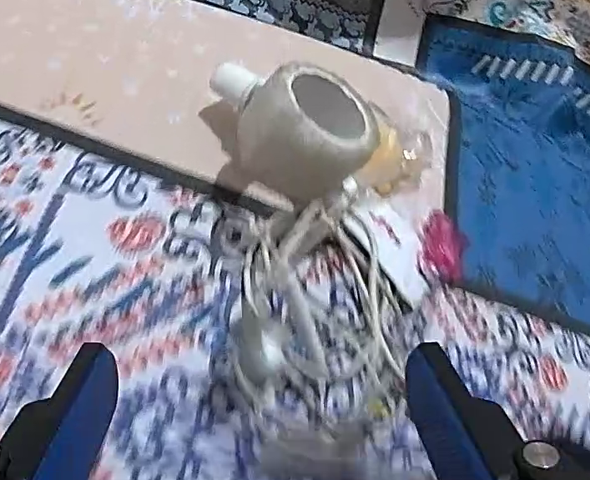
Q: How far does the spot at 464,225 lie from the point of view of this shot?
A: 19.7 cm
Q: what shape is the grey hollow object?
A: It's roughly cylindrical with a round opening at one end.
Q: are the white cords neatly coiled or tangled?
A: They're tangled in a loose, messy bunch.
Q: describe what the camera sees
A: A grey hollow object, a bunch of white cords and a few small items, one of them pink, lie on a patterned cloth with blue and red designs, with dark gripper tips at the lower corners.
Q: Please compute the straight-line distance between the spot at 345,467 and the grey tape roll located at 304,138.
A: 9.5 cm
